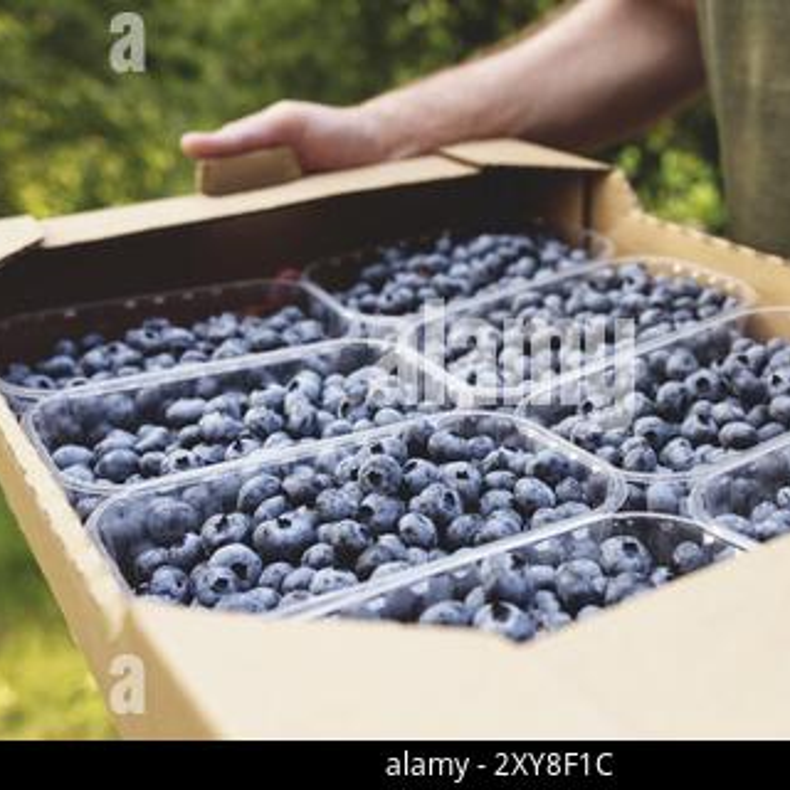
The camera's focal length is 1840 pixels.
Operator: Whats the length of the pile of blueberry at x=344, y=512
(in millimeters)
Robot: That's around 154 mm.
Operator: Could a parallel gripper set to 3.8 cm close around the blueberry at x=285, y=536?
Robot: yes
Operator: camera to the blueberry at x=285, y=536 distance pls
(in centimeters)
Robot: I'd say 56.6 cm.
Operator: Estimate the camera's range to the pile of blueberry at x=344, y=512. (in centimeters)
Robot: About 58.0 cm.
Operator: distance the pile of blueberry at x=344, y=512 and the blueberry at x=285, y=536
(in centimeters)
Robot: The distance is about 2.3 cm.
